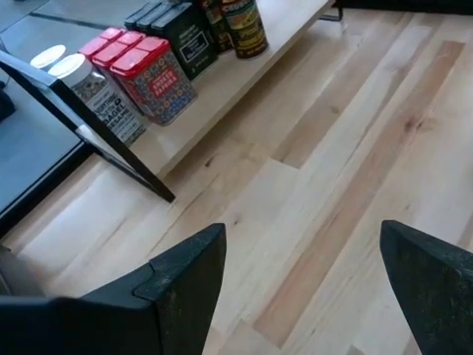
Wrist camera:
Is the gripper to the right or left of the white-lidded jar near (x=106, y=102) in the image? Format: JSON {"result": "right"}
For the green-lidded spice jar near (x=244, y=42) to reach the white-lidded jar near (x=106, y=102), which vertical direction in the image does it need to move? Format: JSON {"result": "down"}
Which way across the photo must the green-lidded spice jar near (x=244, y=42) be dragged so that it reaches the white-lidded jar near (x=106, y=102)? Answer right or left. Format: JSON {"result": "left"}
